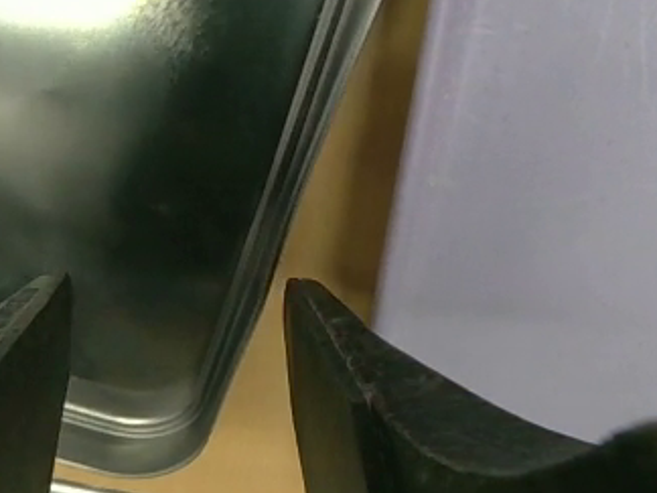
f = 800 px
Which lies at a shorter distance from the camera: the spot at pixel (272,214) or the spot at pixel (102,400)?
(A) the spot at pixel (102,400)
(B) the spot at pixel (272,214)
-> (B) the spot at pixel (272,214)
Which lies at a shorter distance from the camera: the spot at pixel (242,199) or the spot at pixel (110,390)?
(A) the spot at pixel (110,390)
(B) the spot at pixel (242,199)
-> (B) the spot at pixel (242,199)
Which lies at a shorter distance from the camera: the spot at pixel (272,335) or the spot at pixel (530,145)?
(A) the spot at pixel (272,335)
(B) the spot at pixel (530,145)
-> (B) the spot at pixel (530,145)
